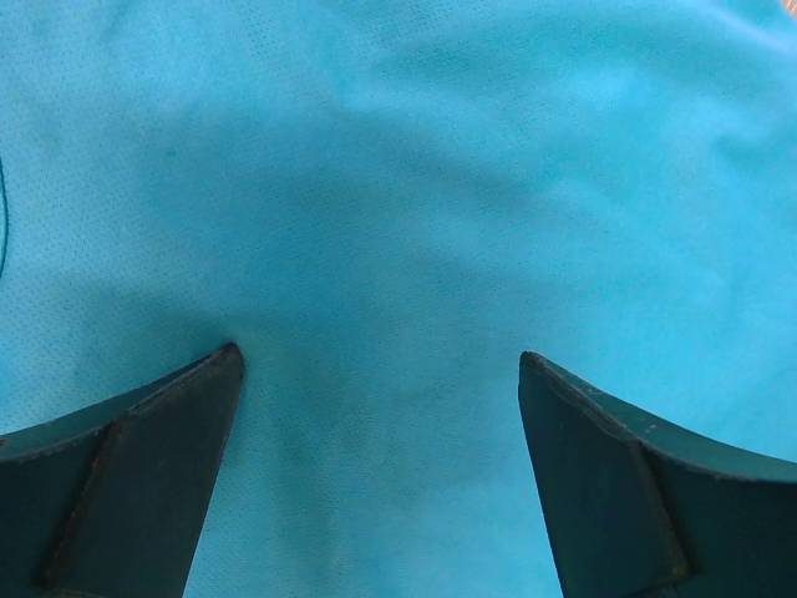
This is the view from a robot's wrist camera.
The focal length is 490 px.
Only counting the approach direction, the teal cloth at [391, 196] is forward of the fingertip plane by 1.7in.
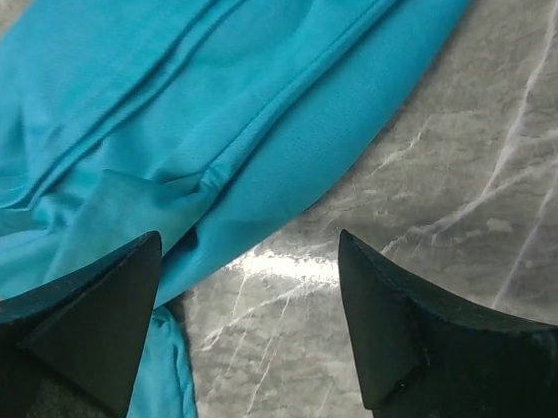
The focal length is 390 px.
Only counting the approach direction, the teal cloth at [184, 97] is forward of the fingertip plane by 2.4in.
